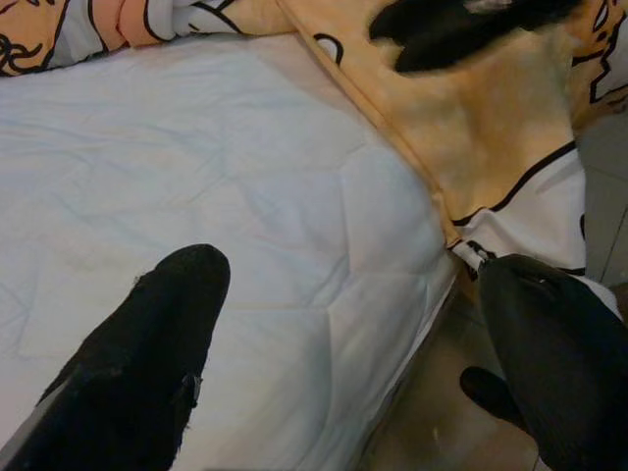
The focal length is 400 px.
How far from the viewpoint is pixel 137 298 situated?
0.07m

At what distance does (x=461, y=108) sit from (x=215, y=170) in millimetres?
218

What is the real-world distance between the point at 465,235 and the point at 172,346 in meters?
0.32

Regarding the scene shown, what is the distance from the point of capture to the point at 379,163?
1.100 ft

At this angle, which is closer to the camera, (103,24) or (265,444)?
(265,444)

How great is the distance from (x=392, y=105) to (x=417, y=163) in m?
0.05

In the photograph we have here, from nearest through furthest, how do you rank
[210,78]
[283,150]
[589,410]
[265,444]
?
[589,410]
[265,444]
[283,150]
[210,78]

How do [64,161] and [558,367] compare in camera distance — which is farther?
[64,161]

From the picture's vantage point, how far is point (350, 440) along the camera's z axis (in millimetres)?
303

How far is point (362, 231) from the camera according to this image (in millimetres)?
318

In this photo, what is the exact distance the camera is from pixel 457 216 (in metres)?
0.34

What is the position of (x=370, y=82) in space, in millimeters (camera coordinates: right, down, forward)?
(46, -131, 340)

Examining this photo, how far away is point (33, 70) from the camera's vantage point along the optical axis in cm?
43.3

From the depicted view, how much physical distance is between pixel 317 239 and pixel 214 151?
4.90 inches

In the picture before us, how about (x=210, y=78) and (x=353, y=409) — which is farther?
(x=210, y=78)

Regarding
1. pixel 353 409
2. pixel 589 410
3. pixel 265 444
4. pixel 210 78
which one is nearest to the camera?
pixel 589 410

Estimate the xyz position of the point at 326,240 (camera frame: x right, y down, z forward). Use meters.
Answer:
(0.008, 0.003, 0.309)

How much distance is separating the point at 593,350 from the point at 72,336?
30.5 centimetres

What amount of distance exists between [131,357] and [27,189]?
1.213 feet

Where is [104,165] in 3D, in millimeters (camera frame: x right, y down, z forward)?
(-188, -63, 354)

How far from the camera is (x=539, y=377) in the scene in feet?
0.24

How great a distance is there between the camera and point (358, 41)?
14.24 inches

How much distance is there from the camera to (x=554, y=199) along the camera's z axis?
31.0 cm
